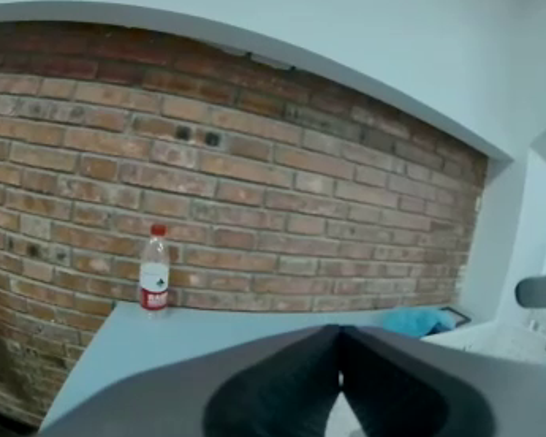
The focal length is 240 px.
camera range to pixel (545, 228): 64.2 cm
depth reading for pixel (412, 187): 70.2 cm
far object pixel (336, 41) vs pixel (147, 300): pixel (147, 300)
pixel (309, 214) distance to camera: 65.3 cm
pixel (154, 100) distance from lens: 54.1 cm
